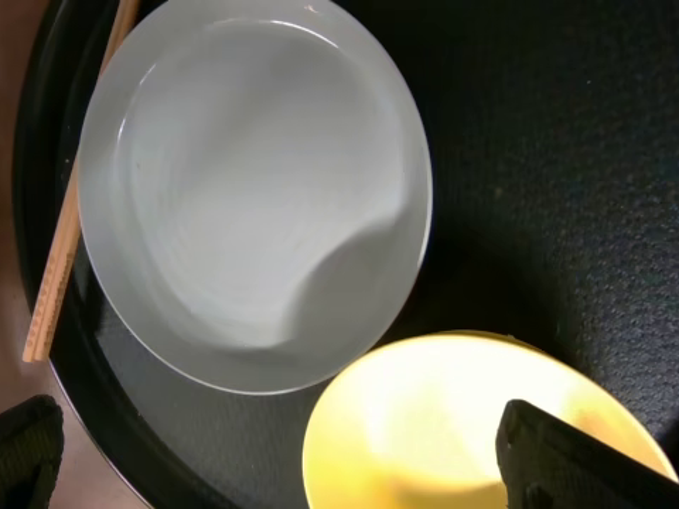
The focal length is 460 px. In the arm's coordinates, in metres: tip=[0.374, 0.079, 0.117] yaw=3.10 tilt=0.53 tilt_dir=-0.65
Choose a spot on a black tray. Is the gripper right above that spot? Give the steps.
Black tray: at (572, 91)
Where the gripper would land: (386, 310)
Offset right in the picture ≈ 0.060 m
Offset up in the picture ≈ 0.085 m
Picture right, in the arm's axes = (cos(yaw), sin(yaw)) = (cos(3.10), sin(3.10)) = (-0.999, 0.042)
Picture up, in the arm's axes = (-sin(yaw), cos(yaw)) = (-0.042, -0.999)
Move = offset right × picture right + offset up × picture up = 0.060 × (-0.999, 0.042) + 0.085 × (-0.042, -0.999) = (-0.064, -0.082) m
Goal = tip + move = (0.374, 0.079) + (-0.064, -0.082) = (0.310, -0.003) m
Length of the move = √((-0.064)² + (-0.082)²) = 0.104 m
Lined up (within 0.02 m)? 0.104 ≥ 0.02, so no
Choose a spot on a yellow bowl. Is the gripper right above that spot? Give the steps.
Yellow bowl: at (399, 443)
Where the gripper would land: (386, 310)
Offset right in the picture ≈ 0.005 m
Offset up in the picture ≈ -0.066 m
Picture right, in the arm's axes = (cos(yaw), sin(yaw)) = (cos(3.10), sin(3.10)) = (-0.999, 0.042)
Picture up, in the arm's axes = (-sin(yaw), cos(yaw)) = (-0.042, -0.999)
Move = offset right × picture right + offset up × picture up = 0.005 × (-0.999, 0.042) + (-0.066) × (-0.042, -0.999) = (-0.002, 0.066) m
Goal = tip + move = (0.374, 0.079) + (-0.002, 0.066) = (0.372, 0.145) m
Length of the move = √((-0.002)² + 0.066²) = 0.066 m
Lined up (within 0.02 m)? 0.066 ≥ 0.02, so no
